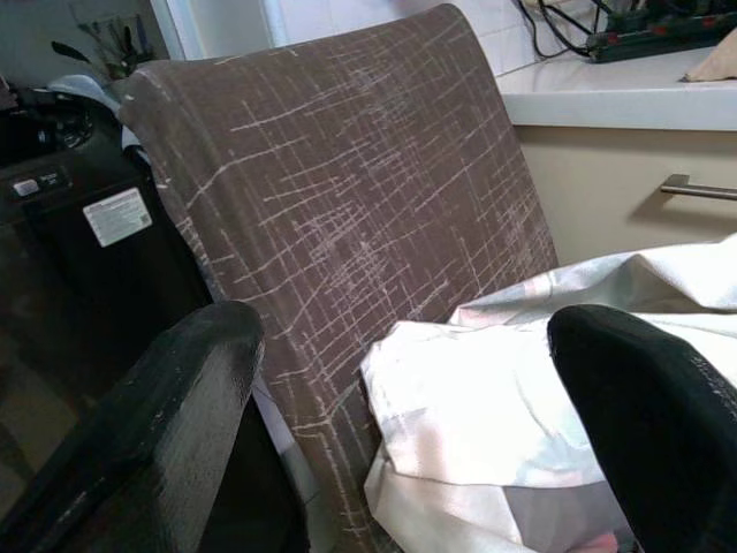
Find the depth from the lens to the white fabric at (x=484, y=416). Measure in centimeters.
31.2 cm
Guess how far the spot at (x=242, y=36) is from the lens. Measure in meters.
0.435 m
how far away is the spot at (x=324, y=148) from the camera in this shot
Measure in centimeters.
36.5 cm
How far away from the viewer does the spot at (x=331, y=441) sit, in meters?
0.352 m
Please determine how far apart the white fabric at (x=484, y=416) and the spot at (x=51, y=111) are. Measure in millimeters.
680 mm
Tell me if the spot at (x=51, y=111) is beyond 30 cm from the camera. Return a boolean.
true
